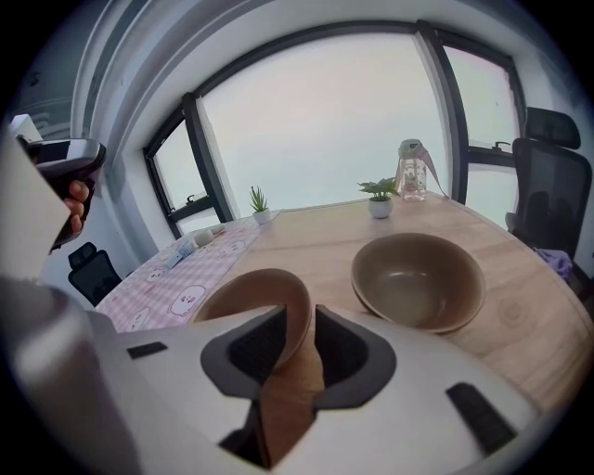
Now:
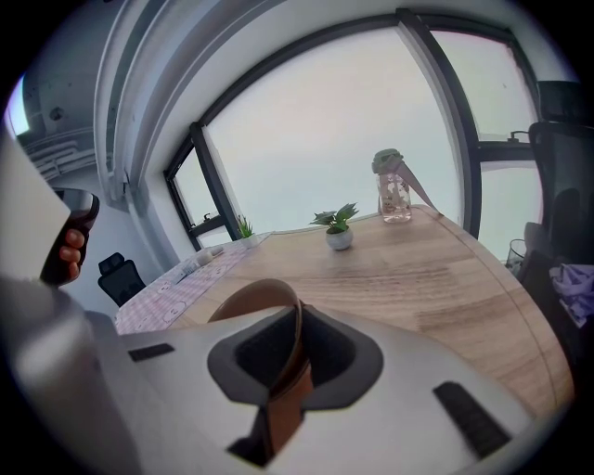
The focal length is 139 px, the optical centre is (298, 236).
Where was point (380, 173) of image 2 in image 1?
[406, 157]
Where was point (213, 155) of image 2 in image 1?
[205, 129]
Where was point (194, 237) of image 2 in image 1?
[174, 223]
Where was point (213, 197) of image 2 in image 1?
[202, 175]
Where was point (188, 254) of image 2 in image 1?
[168, 241]
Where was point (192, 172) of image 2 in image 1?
[177, 148]
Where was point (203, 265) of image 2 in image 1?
[204, 245]
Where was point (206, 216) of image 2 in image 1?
[189, 198]
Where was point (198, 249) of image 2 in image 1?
[178, 235]
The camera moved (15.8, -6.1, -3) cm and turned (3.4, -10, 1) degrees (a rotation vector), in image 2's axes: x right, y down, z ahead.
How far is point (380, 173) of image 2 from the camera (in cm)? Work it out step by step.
In image 1: (406, 157)
Lens distortion: too large to triangulate
Depth ≈ 29.8 cm
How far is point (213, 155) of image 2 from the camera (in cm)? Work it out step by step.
In image 1: (205, 129)
Lens distortion: too large to triangulate
Depth ≈ 99.7 cm
